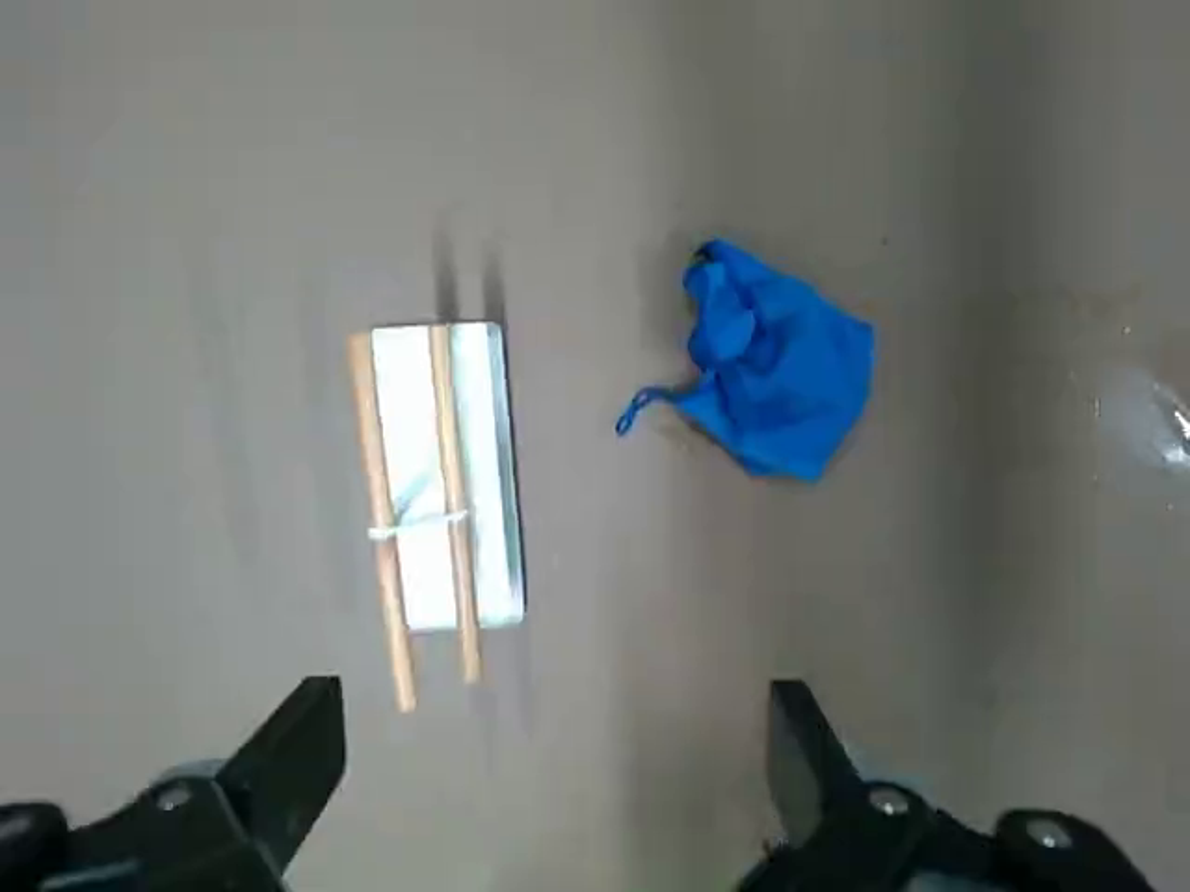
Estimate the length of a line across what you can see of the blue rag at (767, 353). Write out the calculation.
Actual size ≈ 13.1 cm
Edge pixels: (725, 447), (801, 281)
Size in the image = √((801 - 725)² + (447 - 281)²) = 183 px
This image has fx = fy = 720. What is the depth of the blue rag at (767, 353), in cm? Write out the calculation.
Distance from the camera = focal length × actual size / size in the image = 720 × 13.1 / 183 = 51.5 cm
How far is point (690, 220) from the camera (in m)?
0.528
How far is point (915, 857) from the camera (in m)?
0.085
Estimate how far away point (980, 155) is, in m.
0.520
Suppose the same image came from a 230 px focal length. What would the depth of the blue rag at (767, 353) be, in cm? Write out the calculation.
Distance from the camera = focal length × actual size / size in the image = 230 × 13.1 / 183 = 16.5 cm
